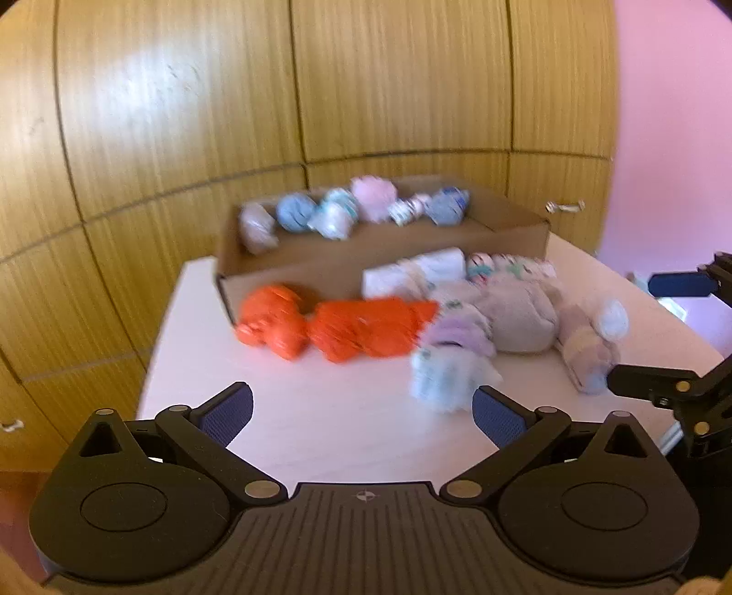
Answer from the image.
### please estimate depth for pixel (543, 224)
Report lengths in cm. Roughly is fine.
approximately 31 cm

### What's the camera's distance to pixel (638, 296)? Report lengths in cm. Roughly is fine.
approximately 28 cm

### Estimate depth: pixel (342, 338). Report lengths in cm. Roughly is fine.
approximately 22 cm

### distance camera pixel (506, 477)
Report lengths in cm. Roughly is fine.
approximately 6 cm

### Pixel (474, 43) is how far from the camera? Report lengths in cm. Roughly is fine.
approximately 38 cm

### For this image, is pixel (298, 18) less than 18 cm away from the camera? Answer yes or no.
no

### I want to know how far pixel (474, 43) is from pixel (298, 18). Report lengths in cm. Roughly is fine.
approximately 26 cm

